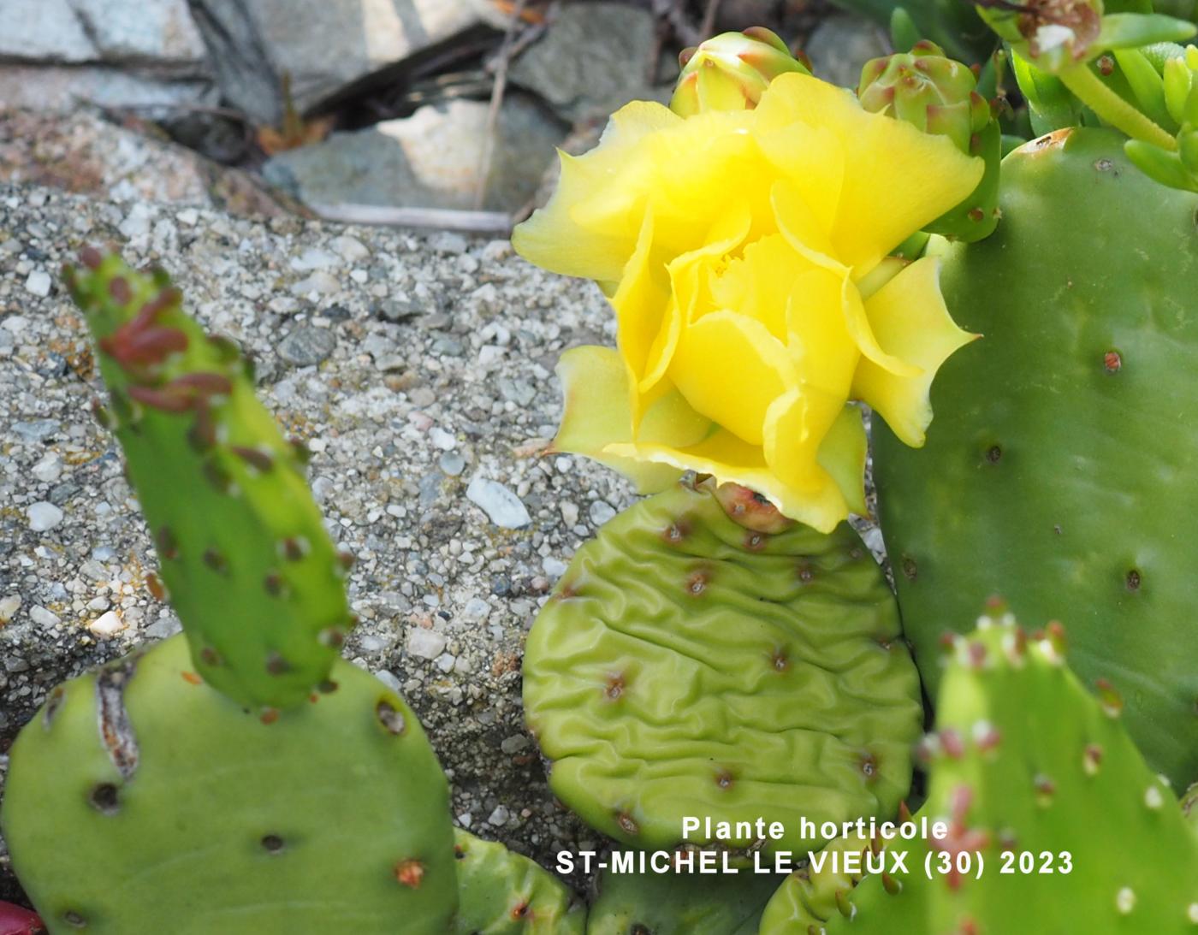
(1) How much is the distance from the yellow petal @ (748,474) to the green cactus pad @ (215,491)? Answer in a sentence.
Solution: Taking depth into account, the yellow petal @ (748,474) and the green cactus pad @ (215,491) are 9.1 cm apart.
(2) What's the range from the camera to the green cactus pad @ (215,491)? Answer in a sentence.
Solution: In camera coordinates, the green cactus pad @ (215,491) has a depth of 27.3 cm.
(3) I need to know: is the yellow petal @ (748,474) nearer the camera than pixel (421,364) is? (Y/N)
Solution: Y
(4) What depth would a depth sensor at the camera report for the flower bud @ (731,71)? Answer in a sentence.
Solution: Seen from the camera, the flower bud @ (731,71) lies at a depth of 33.6 cm.
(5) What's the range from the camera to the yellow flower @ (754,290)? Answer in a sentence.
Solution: The yellow flower @ (754,290) lies at roughly 32.7 cm from the camera.
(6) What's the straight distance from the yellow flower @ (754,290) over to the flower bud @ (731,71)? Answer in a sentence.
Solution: The segment joining the yellow flower @ (754,290) and the flower bud @ (731,71) has a length of 3.6 cm.
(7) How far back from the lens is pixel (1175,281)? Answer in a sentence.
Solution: Pixel (1175,281) is at a depth of 34.4 cm.
